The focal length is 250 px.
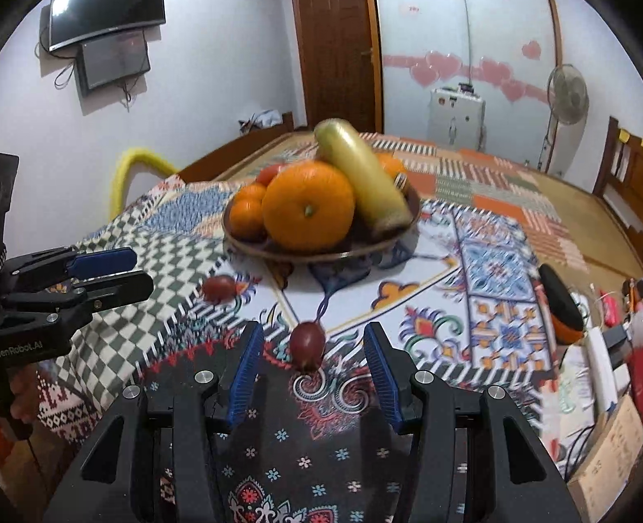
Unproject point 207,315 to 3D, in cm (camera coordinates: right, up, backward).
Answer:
(-8.3, -4.0, -17.0)

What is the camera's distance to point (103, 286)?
101mm

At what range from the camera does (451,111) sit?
125.3cm

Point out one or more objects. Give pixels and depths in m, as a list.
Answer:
- long yellow-green fruit (360,171): 0.181 m

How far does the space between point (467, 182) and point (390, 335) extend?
0.802 m

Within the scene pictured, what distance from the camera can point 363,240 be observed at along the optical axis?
0.618 feet

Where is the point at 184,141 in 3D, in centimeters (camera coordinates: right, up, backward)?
(-84.6, 75.5, -129.4)

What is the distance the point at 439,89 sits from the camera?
1.231 m

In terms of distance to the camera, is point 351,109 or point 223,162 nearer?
point 223,162

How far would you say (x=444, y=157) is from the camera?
0.911 m

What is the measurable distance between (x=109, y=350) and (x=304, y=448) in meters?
0.170

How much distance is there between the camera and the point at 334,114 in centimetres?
243.0

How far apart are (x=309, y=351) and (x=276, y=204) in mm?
94

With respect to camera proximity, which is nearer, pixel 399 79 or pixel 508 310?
pixel 508 310

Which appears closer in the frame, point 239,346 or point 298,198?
point 239,346

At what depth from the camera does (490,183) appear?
0.731 m

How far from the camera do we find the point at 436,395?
67mm

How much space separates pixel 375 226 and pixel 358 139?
0.262 feet
